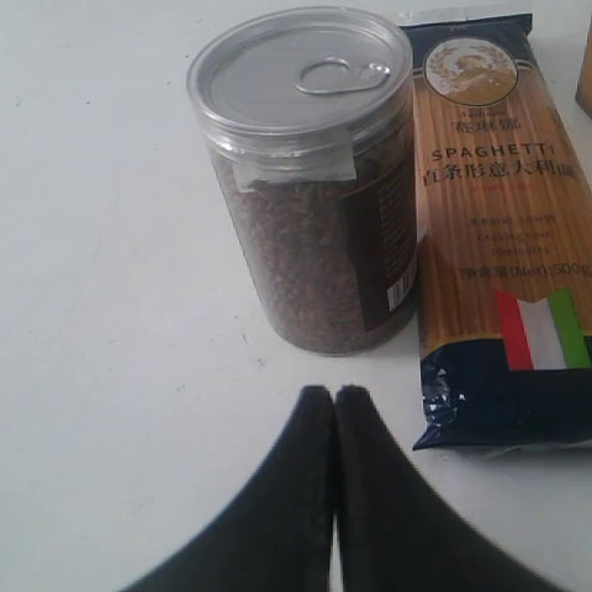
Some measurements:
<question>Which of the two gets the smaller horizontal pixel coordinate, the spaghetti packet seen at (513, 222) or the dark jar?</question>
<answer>the dark jar</answer>
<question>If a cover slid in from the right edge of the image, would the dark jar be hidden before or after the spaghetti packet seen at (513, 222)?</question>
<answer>after</answer>
